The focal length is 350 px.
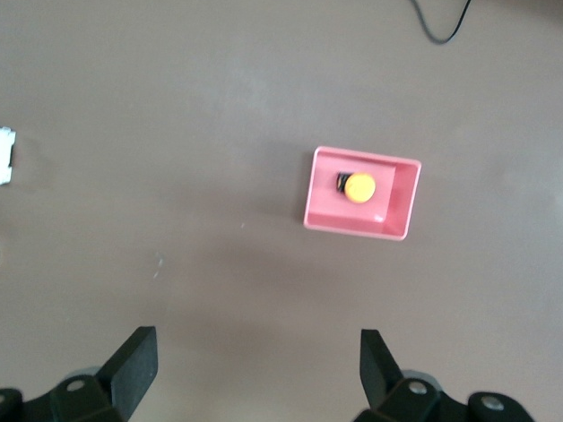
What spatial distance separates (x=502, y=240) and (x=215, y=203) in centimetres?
46.4

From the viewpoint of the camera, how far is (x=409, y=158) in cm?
52.8

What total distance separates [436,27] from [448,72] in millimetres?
66

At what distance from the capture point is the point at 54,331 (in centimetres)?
55.4

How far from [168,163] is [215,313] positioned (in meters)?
0.247

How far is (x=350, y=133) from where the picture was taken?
0.519m

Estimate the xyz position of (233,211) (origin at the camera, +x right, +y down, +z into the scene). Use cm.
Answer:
(-7.3, 0.0, 53.2)

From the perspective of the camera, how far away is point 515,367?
1.956 feet

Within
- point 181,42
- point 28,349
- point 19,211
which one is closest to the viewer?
point 181,42

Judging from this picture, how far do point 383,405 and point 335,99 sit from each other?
1.543ft

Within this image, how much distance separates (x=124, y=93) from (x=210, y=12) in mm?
167

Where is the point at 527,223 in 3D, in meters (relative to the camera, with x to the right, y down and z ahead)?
(0.398, 0.020, 0.552)

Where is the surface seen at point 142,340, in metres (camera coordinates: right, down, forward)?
(-0.054, 0.051, 0.135)

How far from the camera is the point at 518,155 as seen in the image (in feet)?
1.749

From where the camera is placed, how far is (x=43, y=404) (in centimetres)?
10.4

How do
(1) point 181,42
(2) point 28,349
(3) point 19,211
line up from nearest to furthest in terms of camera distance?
1. (1) point 181,42
2. (3) point 19,211
3. (2) point 28,349

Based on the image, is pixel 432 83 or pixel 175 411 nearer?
pixel 432 83

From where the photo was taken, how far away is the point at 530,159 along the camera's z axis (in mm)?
534

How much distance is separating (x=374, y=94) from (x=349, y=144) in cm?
8.1

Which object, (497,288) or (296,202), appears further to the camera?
(497,288)

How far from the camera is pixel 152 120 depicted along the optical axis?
50.5 cm

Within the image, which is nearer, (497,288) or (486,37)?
(486,37)

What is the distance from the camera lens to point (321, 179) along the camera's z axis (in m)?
0.527
